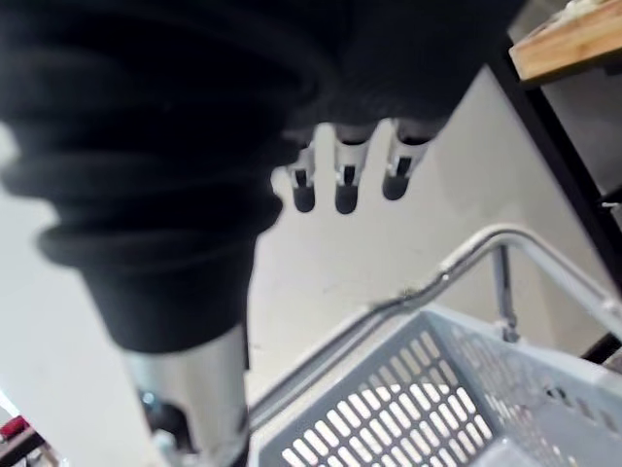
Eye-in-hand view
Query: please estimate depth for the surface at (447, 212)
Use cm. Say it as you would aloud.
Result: sixty centimetres
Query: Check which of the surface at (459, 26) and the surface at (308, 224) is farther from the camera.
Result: the surface at (308, 224)
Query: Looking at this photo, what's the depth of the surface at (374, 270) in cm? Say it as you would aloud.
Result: sixty centimetres
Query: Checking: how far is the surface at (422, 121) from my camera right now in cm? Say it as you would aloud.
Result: nine centimetres
